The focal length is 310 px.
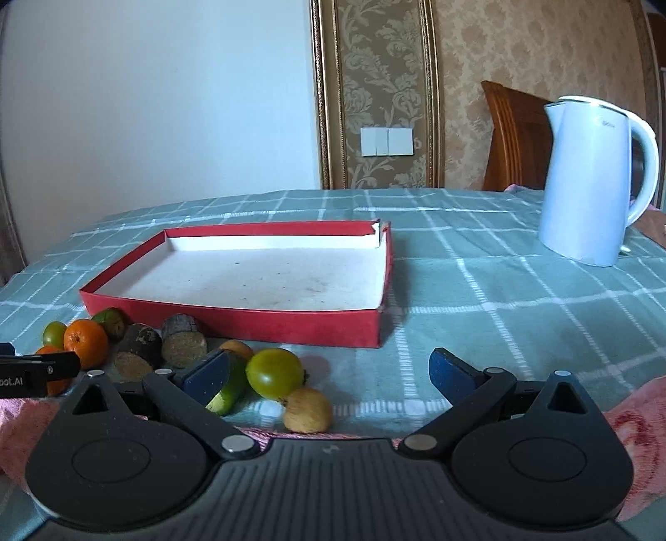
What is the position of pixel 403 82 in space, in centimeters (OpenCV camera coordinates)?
(22.5, -60.1, 80.4)

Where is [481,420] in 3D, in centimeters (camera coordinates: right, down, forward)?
(3.7, 3.5, 6.4)

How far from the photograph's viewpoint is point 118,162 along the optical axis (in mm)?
790

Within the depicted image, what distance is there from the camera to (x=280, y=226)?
38.6 cm

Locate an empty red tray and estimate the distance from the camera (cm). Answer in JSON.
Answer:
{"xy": [233, 318], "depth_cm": 22.2}

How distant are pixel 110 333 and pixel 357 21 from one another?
0.973m

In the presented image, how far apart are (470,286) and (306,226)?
0.206 meters

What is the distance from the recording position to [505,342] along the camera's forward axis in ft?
0.702

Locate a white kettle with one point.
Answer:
(593, 183)

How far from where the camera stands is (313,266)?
0.344m

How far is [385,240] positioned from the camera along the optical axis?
34.1 centimetres

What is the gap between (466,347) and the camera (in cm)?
21.5

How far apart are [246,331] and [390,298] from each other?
133 mm

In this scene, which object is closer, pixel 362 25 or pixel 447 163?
pixel 362 25

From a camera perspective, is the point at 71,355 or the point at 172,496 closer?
the point at 172,496

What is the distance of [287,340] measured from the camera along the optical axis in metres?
0.228

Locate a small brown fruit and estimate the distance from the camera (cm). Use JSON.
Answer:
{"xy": [308, 410], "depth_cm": 15.0}

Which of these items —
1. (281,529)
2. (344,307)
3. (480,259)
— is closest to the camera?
(281,529)

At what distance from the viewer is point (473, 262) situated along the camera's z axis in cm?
33.6

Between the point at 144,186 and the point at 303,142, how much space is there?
0.538m
